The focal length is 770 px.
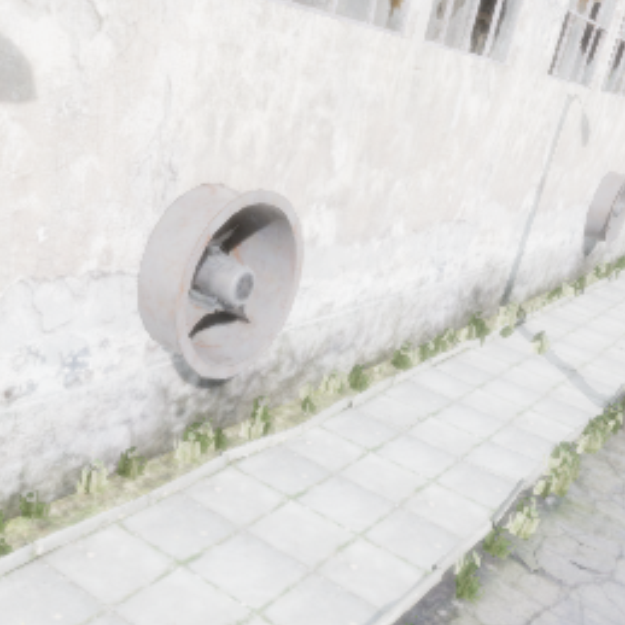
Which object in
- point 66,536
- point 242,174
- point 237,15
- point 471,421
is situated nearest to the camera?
point 66,536

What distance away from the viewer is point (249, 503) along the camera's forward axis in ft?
29.9

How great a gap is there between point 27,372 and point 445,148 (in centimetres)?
862

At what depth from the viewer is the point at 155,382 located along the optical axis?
363 inches

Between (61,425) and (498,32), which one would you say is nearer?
(61,425)

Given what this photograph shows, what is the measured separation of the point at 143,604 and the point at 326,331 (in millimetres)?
6112

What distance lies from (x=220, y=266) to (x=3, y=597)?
4.13 metres

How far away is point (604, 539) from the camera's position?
32.4ft

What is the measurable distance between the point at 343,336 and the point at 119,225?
5.67m

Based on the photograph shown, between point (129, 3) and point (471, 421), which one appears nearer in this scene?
point (129, 3)

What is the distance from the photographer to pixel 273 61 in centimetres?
919

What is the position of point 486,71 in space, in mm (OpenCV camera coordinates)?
(2994, -4047, 14014)

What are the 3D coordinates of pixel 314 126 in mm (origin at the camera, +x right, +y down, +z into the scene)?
(27, -2292, 10272)

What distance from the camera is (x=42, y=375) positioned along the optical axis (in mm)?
7711

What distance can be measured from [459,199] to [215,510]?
850cm

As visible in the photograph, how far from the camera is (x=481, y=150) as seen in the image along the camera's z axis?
15.0m

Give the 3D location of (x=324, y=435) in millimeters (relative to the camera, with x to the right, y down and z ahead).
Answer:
(173, 1864, 11233)

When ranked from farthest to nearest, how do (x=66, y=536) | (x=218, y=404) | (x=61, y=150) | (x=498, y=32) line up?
(x=498, y=32) > (x=218, y=404) > (x=66, y=536) > (x=61, y=150)

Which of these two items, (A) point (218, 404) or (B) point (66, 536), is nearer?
(B) point (66, 536)

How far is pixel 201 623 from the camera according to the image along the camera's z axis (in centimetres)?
695

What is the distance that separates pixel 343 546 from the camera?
8.64 meters

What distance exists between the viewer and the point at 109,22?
7167 millimetres

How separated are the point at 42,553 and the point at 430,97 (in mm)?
8928
